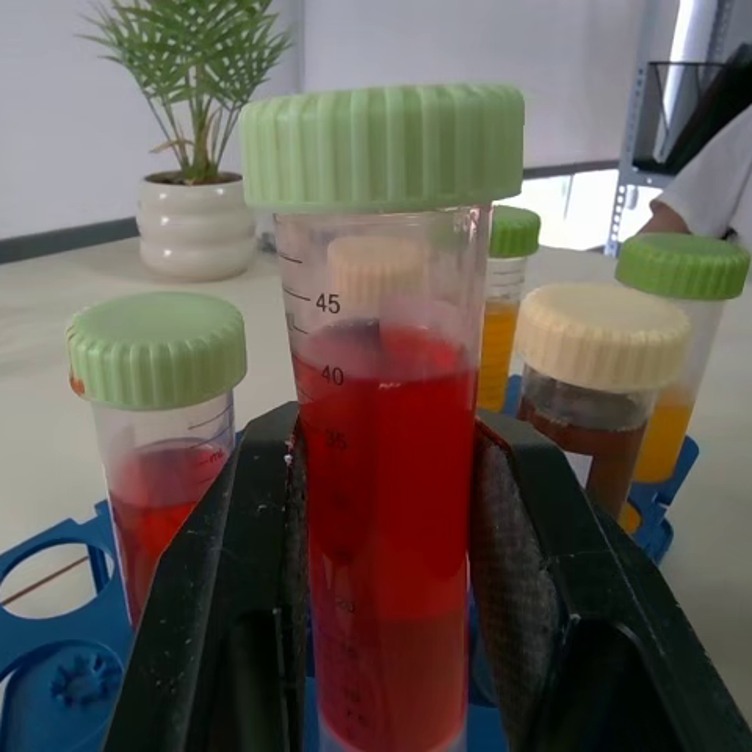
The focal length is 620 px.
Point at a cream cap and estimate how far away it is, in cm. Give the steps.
Position in the image: (607, 337)
Opposite edges: (519, 321), (687, 352)
Apparent size = √((687 - 519)² + (352 - 321)²) = 171 px
Physical size ≈ 3.4 cm
Depth = focal length × physical size / apparent size = 620 × 3.4 / 171 = 12.3 cm
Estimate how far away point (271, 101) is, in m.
0.065
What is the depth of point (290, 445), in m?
0.079
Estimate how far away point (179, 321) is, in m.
0.121
